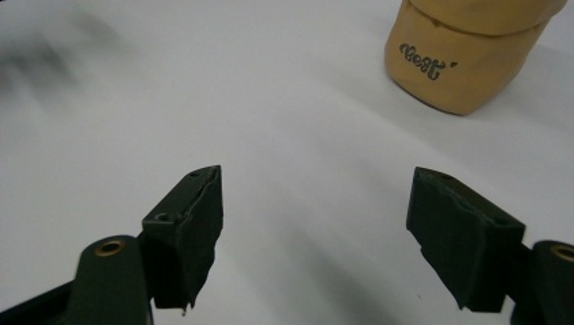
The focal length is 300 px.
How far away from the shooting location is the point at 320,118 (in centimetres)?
20.6

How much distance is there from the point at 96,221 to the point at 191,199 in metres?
0.154

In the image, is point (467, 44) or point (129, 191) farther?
point (129, 191)

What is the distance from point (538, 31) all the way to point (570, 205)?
9.0 cm

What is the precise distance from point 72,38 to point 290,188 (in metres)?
0.327

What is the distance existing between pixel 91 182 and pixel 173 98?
0.292 ft

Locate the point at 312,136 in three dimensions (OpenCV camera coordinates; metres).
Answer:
(0.017, -0.018, 0.198)

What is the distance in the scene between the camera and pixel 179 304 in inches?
2.75

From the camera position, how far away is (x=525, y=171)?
0.162 m

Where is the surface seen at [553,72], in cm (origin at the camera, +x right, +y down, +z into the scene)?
(18.1, -6.1, 19.8)

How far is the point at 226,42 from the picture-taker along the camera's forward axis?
27.5 centimetres

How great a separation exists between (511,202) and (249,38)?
236 millimetres

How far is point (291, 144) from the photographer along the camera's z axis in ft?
0.648

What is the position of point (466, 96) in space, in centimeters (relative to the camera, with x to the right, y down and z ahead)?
(10.8, -3.9, 17.6)

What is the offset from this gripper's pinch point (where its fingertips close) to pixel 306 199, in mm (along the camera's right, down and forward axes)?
(3, 15, 61)

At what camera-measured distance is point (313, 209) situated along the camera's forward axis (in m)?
0.169

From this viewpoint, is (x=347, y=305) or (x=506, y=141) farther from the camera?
(x=506, y=141)

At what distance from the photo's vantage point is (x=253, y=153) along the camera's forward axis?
0.198m

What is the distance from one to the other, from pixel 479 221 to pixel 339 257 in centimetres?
9.4

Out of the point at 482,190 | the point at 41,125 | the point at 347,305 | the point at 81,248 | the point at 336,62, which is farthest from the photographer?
the point at 41,125

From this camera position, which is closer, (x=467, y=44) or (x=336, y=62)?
(x=467, y=44)

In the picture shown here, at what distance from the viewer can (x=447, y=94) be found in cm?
17.9

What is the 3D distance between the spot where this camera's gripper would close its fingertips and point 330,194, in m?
0.064

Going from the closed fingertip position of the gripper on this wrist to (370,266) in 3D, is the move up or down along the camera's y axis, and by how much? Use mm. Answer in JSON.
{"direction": "down", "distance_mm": 46}

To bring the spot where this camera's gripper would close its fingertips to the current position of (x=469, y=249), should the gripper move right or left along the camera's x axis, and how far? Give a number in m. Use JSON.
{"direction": "right", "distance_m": 0.035}

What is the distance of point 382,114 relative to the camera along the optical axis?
0.199 meters

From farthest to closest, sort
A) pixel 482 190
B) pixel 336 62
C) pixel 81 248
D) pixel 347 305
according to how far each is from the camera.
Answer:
pixel 336 62 > pixel 81 248 > pixel 482 190 > pixel 347 305
